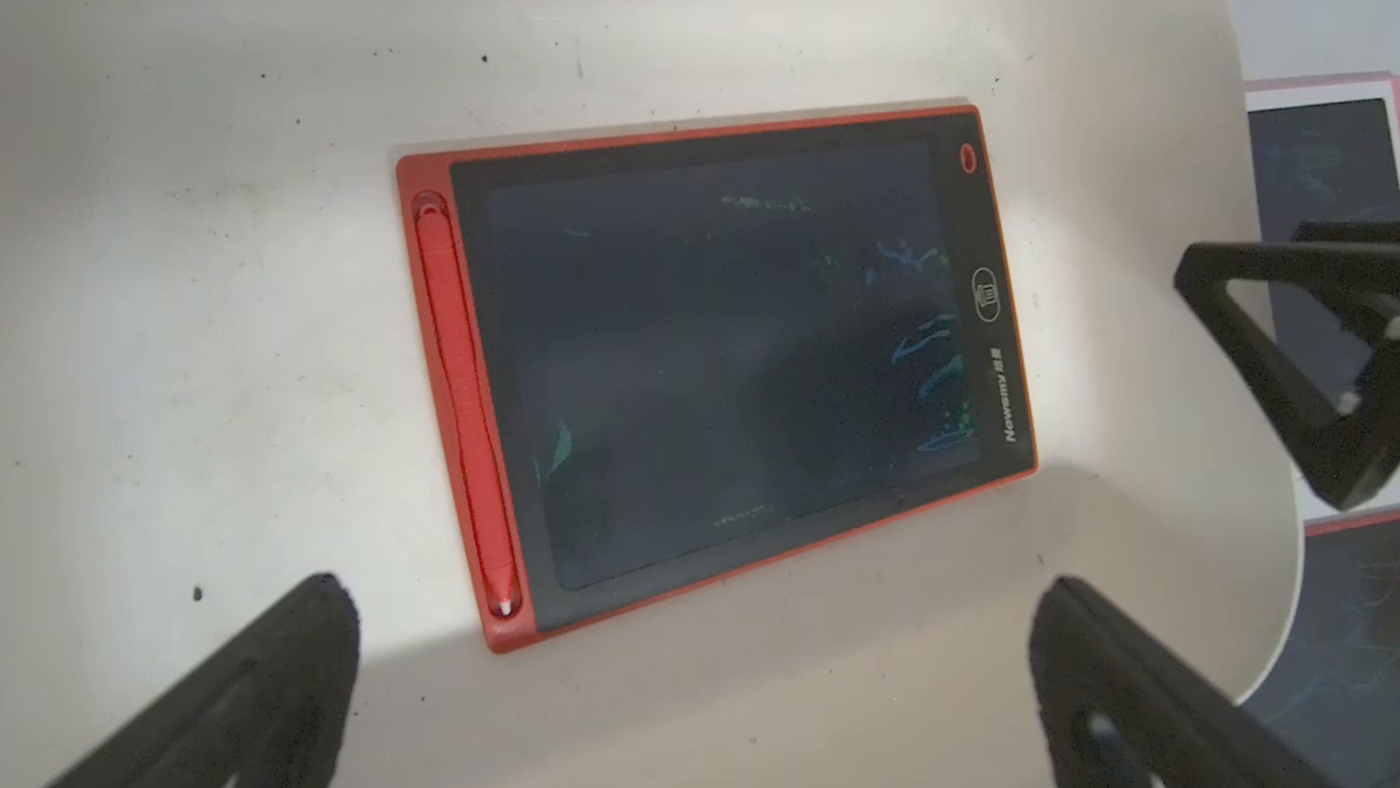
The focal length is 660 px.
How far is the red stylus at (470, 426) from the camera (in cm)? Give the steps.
Physical span ≈ 12.6 cm
Endpoints: (427, 203), (508, 616)
Apparent span = √((508 - 427)² + (616 - 203)²) = 421 px
Distance = focal length × physical span / apparent span = 660 × 12.6 / 421 = 19.8 cm
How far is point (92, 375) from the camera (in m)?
0.186
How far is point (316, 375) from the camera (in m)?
0.202
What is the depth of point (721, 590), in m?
0.234
